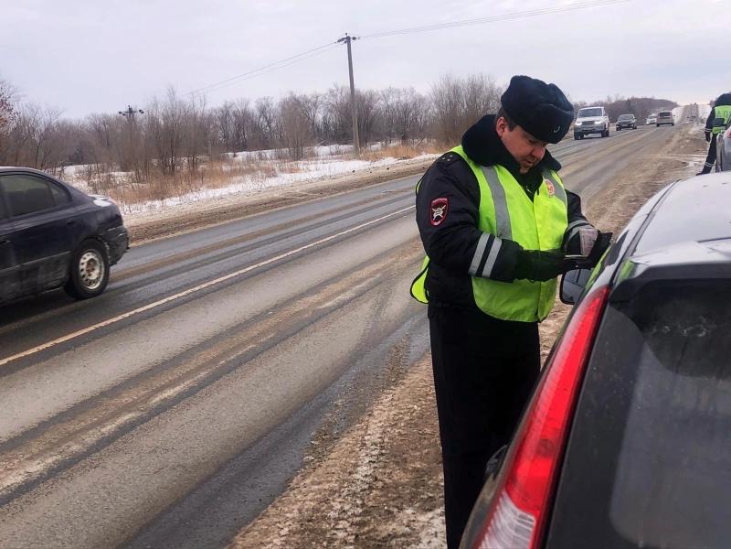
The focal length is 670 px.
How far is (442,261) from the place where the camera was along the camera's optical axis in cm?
244

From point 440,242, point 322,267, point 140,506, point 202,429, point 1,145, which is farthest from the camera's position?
point 1,145

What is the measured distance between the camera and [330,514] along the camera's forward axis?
3240 mm

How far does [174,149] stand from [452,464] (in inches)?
1195

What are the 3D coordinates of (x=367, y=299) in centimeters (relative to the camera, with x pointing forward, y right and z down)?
(734, 3, 28)

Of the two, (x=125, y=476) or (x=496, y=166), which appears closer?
(x=496, y=166)

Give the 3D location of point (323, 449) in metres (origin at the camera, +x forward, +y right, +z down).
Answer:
(3.99, -0.25, 1.05)

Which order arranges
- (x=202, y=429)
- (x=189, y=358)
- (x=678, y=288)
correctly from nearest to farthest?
(x=678, y=288) → (x=202, y=429) → (x=189, y=358)

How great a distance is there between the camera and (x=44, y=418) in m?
4.60

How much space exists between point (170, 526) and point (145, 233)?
1092cm

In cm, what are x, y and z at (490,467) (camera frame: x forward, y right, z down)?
(180, 34, 52)

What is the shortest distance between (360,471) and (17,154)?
23.2 metres

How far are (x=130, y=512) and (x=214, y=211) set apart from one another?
14089 mm

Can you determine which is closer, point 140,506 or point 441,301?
point 441,301

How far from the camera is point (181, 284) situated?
8.48 m

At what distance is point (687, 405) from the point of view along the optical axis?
1.25 m

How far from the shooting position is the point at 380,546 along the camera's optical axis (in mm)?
2973

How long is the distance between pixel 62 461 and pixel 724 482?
3.77 m

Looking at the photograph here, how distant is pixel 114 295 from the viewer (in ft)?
26.7

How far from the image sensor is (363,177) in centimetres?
2648

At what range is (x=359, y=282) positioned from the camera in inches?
320

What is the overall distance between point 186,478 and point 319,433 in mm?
867

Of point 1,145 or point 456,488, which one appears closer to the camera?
point 456,488
